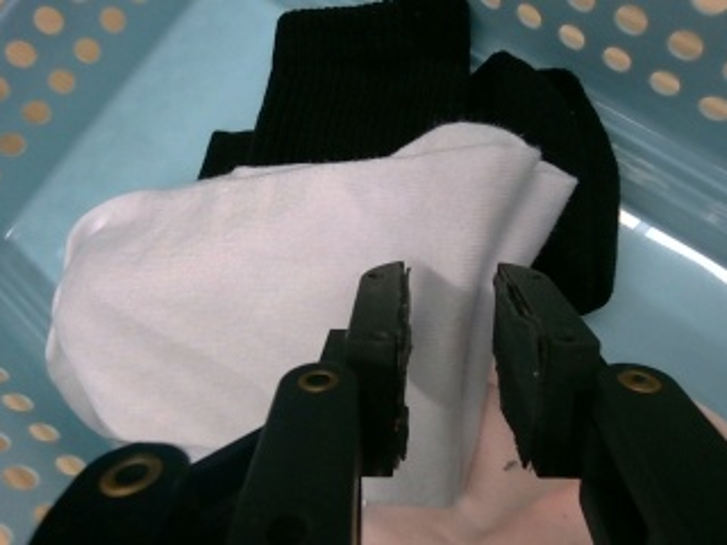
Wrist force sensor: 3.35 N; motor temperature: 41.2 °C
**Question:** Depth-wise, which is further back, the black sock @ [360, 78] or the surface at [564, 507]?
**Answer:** the black sock @ [360, 78]

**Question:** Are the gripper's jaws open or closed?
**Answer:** The jaws are open, with a gap between them.

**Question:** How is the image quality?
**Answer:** Slightly soft and grainy, moderately lit

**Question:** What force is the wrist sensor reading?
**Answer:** The wrist force sensor reads 3.35 N.

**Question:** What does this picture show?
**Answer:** A dark two-fingered gripper is held over folded white, black and pale pink fabric items that look like socks, in a light blue plastic basket with round holes.

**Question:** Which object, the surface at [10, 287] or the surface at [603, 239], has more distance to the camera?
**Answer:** the surface at [10, 287]

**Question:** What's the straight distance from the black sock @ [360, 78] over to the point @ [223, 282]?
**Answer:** roughly 8.2 cm

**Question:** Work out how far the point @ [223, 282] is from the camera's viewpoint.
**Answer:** roughly 13.5 cm

